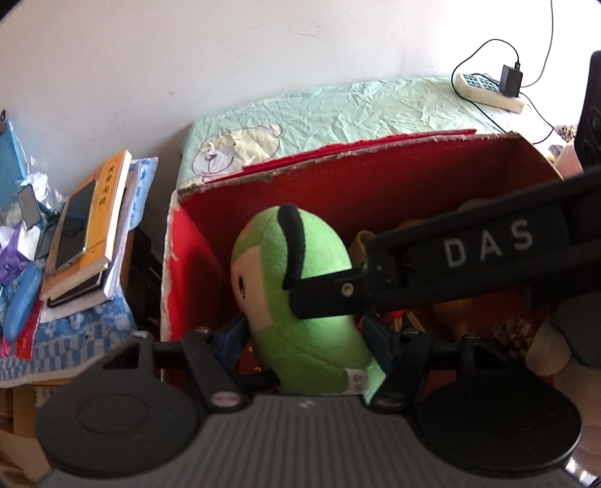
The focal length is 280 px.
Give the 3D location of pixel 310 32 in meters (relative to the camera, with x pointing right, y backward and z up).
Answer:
(0.001, -0.414, 0.414)

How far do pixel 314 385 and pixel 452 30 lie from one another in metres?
0.723

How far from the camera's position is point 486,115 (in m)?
0.427

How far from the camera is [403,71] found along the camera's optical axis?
51.8cm

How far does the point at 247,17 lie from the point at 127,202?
38.8 centimetres

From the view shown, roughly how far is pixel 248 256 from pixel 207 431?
91 millimetres

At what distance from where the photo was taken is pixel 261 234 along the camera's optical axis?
12.9 cm

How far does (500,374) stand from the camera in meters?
0.061

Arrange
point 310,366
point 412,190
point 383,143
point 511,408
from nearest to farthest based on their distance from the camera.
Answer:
1. point 511,408
2. point 310,366
3. point 383,143
4. point 412,190

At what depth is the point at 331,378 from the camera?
10.9 cm

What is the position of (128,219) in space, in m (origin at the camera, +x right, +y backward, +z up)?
(-0.271, -0.354, 0.045)

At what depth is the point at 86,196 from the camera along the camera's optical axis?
34.2 centimetres

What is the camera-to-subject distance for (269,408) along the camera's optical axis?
0.187ft

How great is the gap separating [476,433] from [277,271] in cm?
9.9

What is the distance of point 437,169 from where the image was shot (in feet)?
0.657

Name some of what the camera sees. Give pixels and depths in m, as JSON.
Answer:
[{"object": "open red box", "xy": [375, 195], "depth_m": 0.209}, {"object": "green sheet", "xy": [337, 108], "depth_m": 0.458}, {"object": "power strip", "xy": [488, 89], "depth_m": 0.431}, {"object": "green plush toy", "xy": [270, 263], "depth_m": 0.123}]

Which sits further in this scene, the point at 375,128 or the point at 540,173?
the point at 375,128

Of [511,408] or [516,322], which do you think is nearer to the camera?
[511,408]
